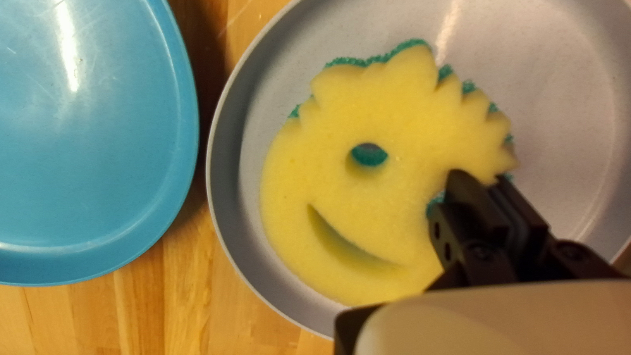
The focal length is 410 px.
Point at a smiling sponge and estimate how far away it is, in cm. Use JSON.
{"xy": [395, 124], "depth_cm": 14.1}
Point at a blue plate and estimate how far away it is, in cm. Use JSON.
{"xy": [69, 104], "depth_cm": 23.0}
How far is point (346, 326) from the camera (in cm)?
9.9
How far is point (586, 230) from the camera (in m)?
0.261
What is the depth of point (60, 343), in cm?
33.2
